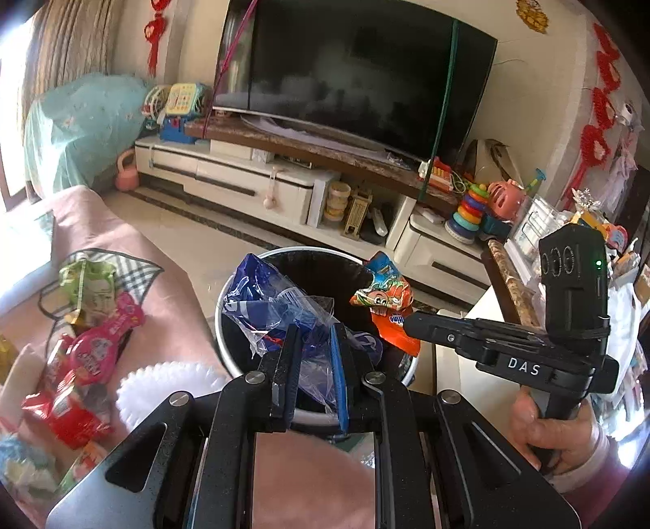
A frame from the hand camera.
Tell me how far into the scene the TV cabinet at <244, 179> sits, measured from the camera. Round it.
From where the picture was taken, the TV cabinet at <244, 179> is about 102 centimetres away.

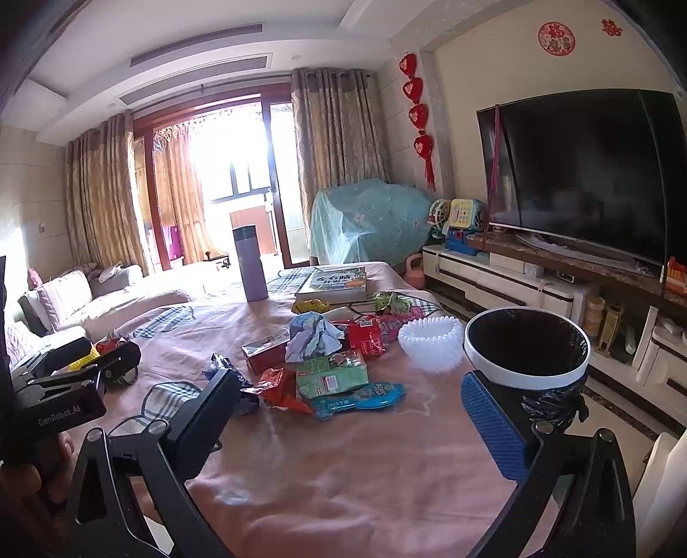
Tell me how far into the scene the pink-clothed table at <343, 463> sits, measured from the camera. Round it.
From where the picture was taken, the pink-clothed table at <343, 463> is about 21 centimetres away.

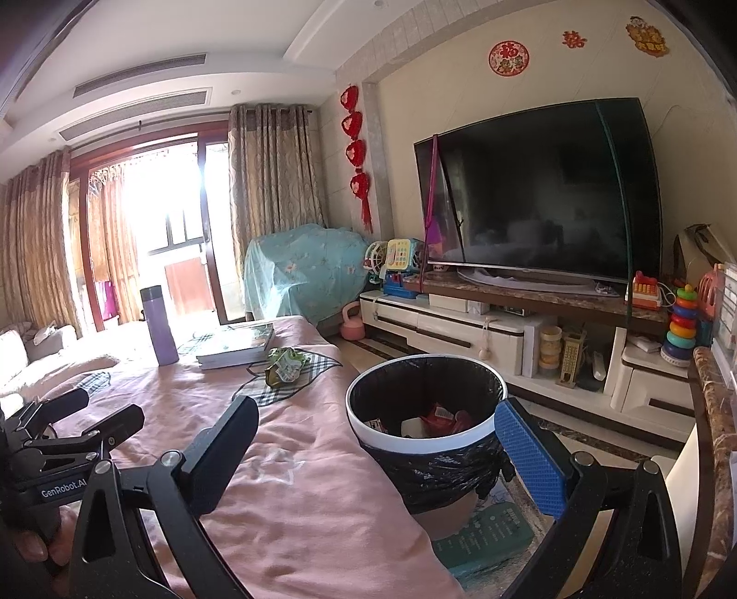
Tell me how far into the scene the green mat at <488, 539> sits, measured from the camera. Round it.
From where the picture was taken, the green mat at <488, 539> is about 31 centimetres away.

